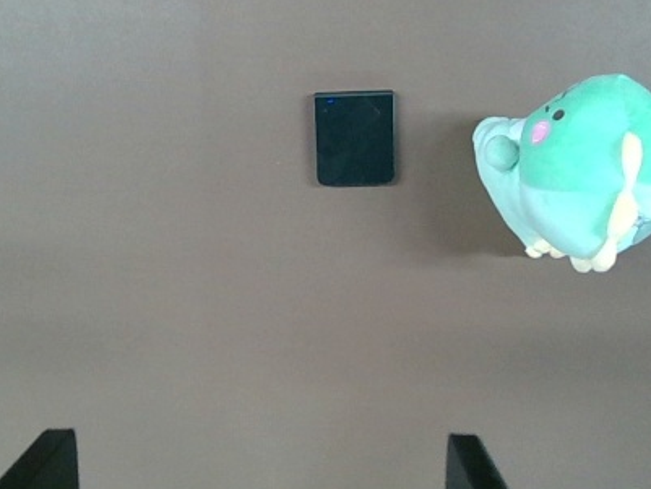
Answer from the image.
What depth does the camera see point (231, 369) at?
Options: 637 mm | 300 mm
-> 637 mm
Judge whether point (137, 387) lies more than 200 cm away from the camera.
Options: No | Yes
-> No
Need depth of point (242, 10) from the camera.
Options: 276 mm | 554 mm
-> 554 mm
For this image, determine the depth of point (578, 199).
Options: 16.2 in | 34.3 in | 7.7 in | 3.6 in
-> 16.2 in
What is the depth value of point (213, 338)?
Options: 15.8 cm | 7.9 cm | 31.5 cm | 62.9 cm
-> 62.9 cm
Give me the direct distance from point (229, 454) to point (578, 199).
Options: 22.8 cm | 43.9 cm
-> 43.9 cm
